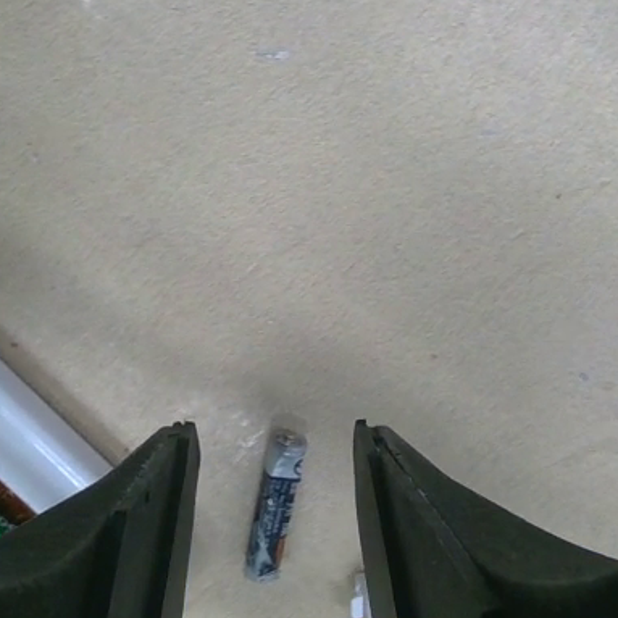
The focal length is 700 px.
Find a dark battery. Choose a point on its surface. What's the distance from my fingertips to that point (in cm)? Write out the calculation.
Where the fingertips would meet: at (276, 427), depth ~ 14.8 cm
Dark battery: at (284, 455), depth ~ 18.1 cm
Ahead = object depth - fingertip depth = 18.1 - 14.8 = 3.3 cm
Right of the fingertips ~ 0.2 cm
Down from the fingertips ~ 1.3 cm
Total distance = sqrt(ahead**2 + right**2 + down**2) = sqrt(3.3**2 + 0.2**2 + 1.3**2) = 3.6 cm
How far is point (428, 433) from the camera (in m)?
0.192
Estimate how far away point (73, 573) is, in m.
0.067
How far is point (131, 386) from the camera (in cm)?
18.3
